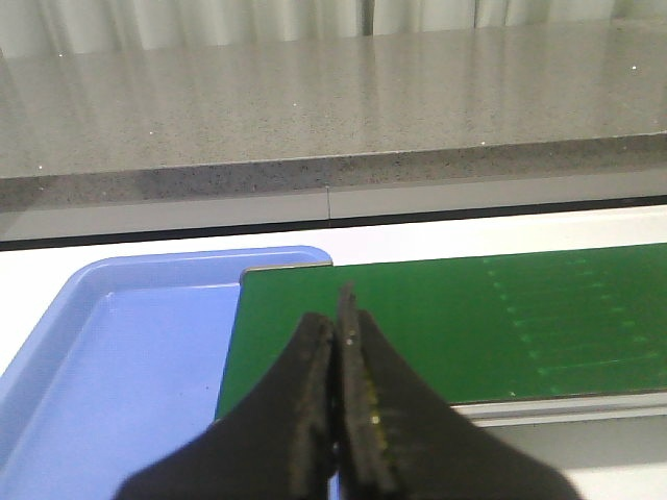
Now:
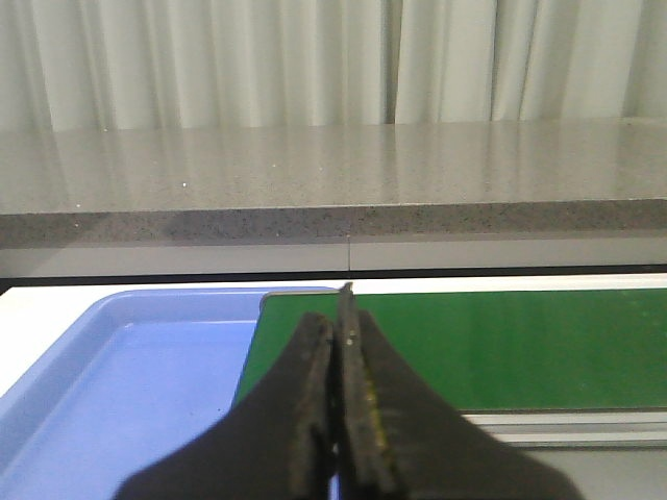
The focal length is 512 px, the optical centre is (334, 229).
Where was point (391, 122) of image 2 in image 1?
[369, 33]
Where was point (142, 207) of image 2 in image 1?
[108, 166]
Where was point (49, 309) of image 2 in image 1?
[27, 278]
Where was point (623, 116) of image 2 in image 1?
[613, 17]
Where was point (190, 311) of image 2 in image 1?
[171, 277]
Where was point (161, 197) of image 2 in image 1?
[127, 151]
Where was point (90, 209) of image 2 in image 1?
[53, 171]
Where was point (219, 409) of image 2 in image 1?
[207, 388]
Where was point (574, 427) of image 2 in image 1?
[547, 409]
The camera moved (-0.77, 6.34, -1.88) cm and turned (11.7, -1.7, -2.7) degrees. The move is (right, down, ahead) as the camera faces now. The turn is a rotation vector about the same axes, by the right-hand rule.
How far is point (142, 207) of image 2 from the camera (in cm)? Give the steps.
In image 1: (108, 166)
Lens distortion: small
With the camera's turn undone = (108, 166) rotated by (-11.7, 1.7, 2.7) degrees = (128, 261)
Shift in y = 261 − 207 = 54 px
Pixels from centre = 261 − 229 = 32 px
Depth = (focal length × move down − pixels from centre × move ahead) ÷ shift = (512 × 6.34 − 32 × (-1.88)) ÷ 54 = (3246.08 − (-60.16)) ÷ 54 = 3306.24 ÷ 54 = 61.2 cm
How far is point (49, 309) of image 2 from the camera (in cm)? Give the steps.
In image 1: (27, 278)
Lens distortion: small
With the camera's turn undone = (27, 278) rotated by (-11.7, 1.7, 2.7) degrees = (32, 370)
Shift in y = 370 − 309 = 61 px
Pixels from centre = 370 − 229 = 141 px
Depth = (focal length × move down − pixels from centre × move ahead) ÷ shift = (512 × 6.34 − 141 × (-1.88)) ÷ 61 = (3246.08 − (-265.08)) ÷ 61 = 3511.16 ÷ 61 = 57.6 cm
